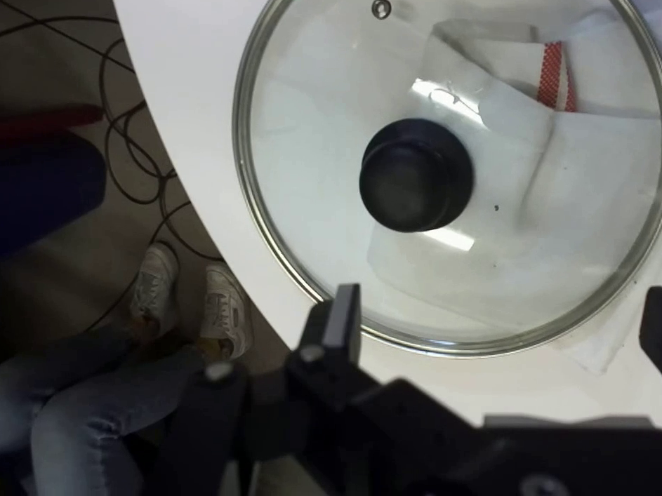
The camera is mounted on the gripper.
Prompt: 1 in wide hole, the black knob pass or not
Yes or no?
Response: No.

